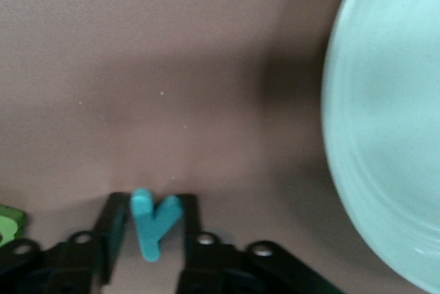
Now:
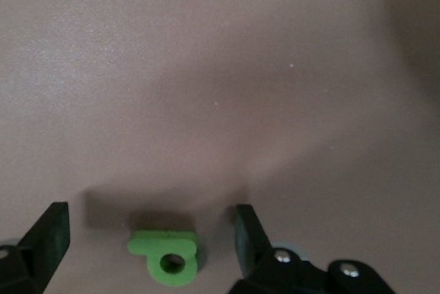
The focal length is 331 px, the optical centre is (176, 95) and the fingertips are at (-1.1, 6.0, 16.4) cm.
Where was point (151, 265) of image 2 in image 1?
out of view
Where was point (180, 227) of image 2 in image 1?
[9, 205]
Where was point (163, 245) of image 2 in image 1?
out of view
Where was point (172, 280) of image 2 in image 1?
out of view
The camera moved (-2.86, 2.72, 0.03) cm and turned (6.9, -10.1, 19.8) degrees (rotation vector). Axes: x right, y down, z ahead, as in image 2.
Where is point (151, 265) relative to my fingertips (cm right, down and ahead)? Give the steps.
Same point in image 1: out of view, so can't triangulate
Estimated depth ≈ 15.5 cm
Right of the camera = (x - centre x) * depth / focal length = (151 - 176) * 15.5 / 331 = -1.2 cm
Down from the camera = (y - centre y) * depth / focal length = (265 - 95) * 15.5 / 331 = 8.0 cm
From the fingertips = (right, down, depth) - fingertips = (-1.2, 8.0, 15.5) - (-1.1, 6.0, 16.4) = (-0.1, 2.0, -0.9) cm
If I closed now, would that point be between the fingertips? no
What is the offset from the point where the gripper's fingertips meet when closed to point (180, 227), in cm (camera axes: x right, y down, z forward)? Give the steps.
Same point in image 1: (9, 205)
Lens distortion: small
Without the rotation = (9, 205) rotated by (-6.9, 10.1, -19.8) degrees = (121, 284)
Disparity in x = 121 - 180 = -59 px
Pixels from centre = 121 - 176 = -55 px
Depth = (focal length * move right - pixels from centre * move ahead) / disparity = (331 * (-2.86) - (-55) * 0.03) / (-59) = (-946.66 - (-1.65)) / (-59) = -945.01 / (-59) = 16.0 cm
Right of the camera = (x - centre x) * depth / focal length = (180 - 176) * 16.0 / 331 = 0.2 cm
Down from the camera = (y - centre y) * depth / focal length = (227 - 95) * 16.0 / 331 = 6.4 cm
From the fingertips = (right, down, depth) - fingertips = (0.2, 6.4, 16.0) - (-1.1, 6.0, 16.4) = (1.3, 0.4, -0.4) cm
If I closed now, would that point be between the fingertips? yes
